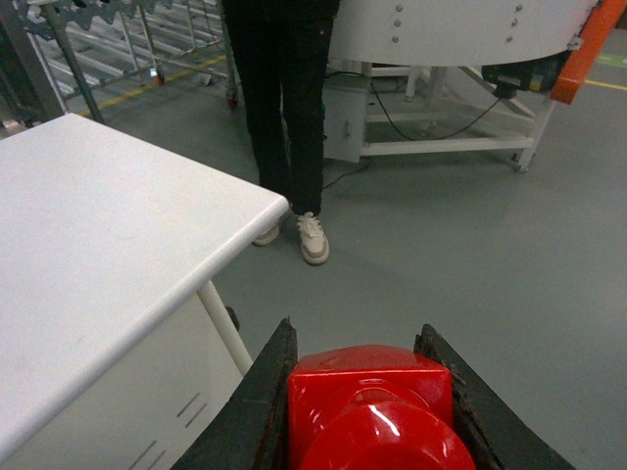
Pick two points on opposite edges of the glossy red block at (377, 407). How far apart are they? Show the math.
True size: about 3.1 cm
Edge pixels: (289, 407), (452, 407)
Apparent size = 452 - 289 = 163 px
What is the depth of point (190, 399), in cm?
65.1
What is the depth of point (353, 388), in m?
0.073
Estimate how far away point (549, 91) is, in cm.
156.7
